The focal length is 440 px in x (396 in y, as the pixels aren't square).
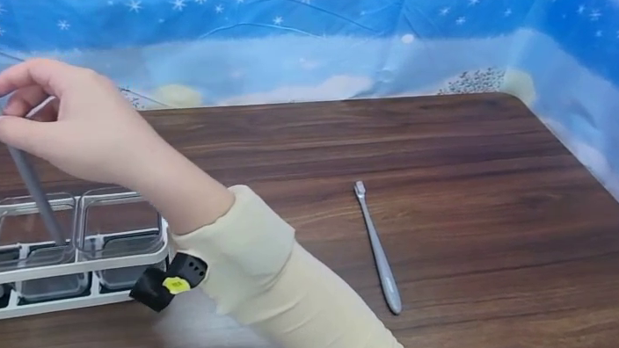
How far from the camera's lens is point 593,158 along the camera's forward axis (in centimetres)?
69.8

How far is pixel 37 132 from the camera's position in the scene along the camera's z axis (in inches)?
8.93

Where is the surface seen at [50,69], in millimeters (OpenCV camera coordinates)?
(-155, -70, 242)

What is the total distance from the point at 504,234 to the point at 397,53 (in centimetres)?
31.9

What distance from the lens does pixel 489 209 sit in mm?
615

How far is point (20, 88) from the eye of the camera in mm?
257

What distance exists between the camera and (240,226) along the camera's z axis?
0.265m

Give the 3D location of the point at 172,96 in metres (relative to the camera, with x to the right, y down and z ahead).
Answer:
(-0.204, -0.129, 0.628)

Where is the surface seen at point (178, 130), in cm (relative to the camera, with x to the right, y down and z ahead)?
(-18.9, -7.0, 61.3)

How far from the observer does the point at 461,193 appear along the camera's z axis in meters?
0.629

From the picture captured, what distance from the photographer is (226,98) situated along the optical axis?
664mm

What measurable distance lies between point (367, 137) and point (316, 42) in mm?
173

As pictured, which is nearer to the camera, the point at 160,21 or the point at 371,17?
the point at 160,21

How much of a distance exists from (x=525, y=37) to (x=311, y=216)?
50.7 centimetres

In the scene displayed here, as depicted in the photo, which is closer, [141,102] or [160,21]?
[160,21]

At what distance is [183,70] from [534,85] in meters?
0.570

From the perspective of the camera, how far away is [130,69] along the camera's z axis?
57.4cm

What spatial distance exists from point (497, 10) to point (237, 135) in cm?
43.5

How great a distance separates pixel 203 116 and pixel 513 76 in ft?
1.774

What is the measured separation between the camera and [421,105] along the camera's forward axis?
2.490 ft
